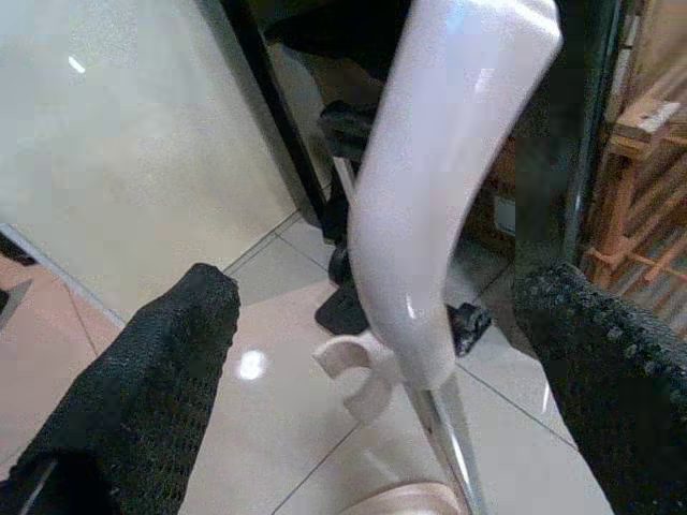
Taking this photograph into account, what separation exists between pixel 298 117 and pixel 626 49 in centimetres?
70.4

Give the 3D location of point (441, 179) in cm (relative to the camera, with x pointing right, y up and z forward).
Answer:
(1.6, 1.3, 7.2)

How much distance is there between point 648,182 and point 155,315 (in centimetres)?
58.5

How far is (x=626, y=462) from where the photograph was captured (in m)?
0.068

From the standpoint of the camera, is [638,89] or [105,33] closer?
[638,89]

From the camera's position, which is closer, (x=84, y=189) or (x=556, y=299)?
(x=556, y=299)

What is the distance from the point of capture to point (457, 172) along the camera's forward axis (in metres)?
0.071

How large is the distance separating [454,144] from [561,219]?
521 mm

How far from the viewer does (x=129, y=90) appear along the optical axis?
0.849m

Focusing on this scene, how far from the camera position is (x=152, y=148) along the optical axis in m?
0.923

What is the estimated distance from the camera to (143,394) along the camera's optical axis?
0.200 feet

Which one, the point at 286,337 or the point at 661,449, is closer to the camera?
the point at 661,449

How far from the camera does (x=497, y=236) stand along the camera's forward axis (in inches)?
34.65

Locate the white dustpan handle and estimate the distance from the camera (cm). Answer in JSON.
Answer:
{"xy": [440, 205], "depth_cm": 7.4}

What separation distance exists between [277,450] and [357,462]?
16.1cm

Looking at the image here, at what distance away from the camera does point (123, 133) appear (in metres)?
0.876

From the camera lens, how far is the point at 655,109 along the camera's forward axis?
43.7 centimetres

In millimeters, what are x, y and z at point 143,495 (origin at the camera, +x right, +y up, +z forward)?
(-29, -34, 61)
